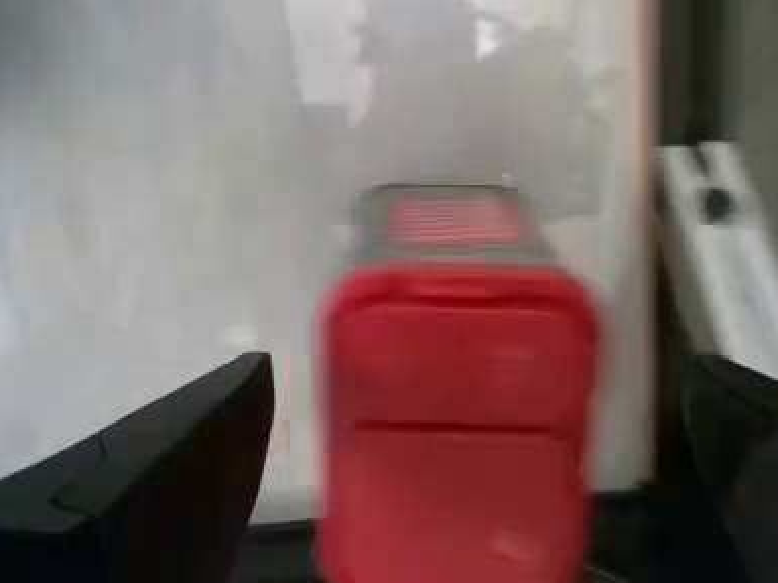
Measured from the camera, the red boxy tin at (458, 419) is 12cm away.
